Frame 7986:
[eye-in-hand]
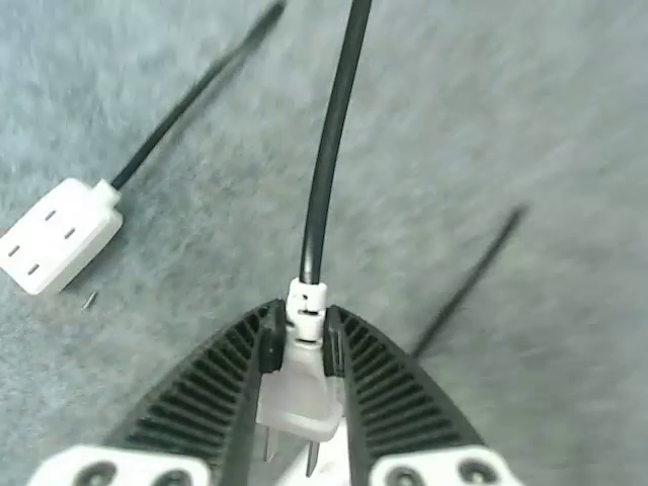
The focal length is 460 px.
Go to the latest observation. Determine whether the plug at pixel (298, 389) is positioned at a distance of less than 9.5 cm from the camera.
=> nope
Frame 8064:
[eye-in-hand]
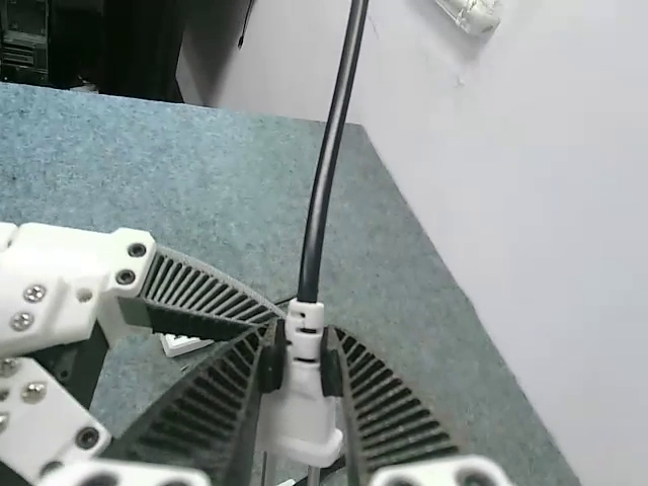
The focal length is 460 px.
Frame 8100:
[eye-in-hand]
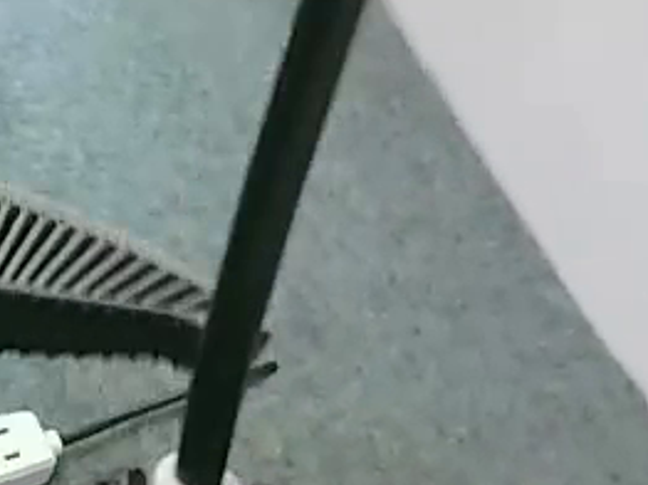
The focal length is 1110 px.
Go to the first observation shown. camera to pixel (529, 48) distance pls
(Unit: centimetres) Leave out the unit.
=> 24.4
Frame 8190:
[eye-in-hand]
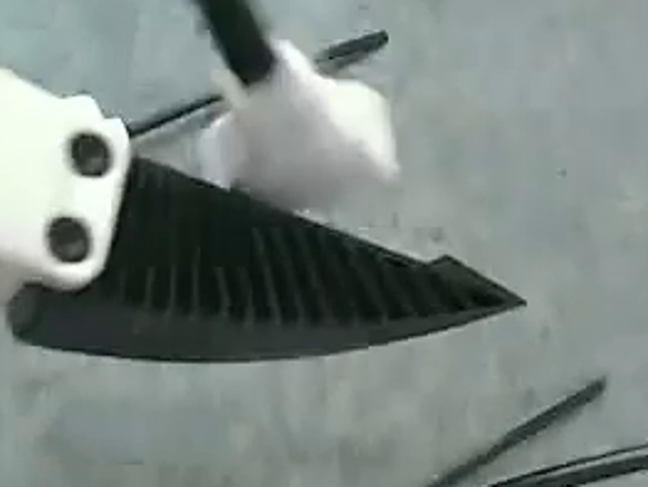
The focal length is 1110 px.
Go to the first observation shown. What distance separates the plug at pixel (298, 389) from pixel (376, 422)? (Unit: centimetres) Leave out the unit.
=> 3.9
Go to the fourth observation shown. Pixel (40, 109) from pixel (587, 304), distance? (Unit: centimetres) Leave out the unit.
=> 35.8
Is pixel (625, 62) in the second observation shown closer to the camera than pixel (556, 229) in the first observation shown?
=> nope
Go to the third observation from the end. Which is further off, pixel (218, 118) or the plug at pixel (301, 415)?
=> pixel (218, 118)
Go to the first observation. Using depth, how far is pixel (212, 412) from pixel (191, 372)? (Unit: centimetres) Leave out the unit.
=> 1.2
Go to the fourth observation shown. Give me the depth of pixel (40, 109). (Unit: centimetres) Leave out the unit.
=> 12.1
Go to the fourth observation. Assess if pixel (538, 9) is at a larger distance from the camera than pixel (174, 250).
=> yep
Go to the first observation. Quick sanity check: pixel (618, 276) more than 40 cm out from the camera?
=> nope
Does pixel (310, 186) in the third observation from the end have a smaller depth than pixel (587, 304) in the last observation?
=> nope
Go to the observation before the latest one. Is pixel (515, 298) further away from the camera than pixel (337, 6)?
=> yep
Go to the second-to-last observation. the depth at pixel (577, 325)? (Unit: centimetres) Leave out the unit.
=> 67.3
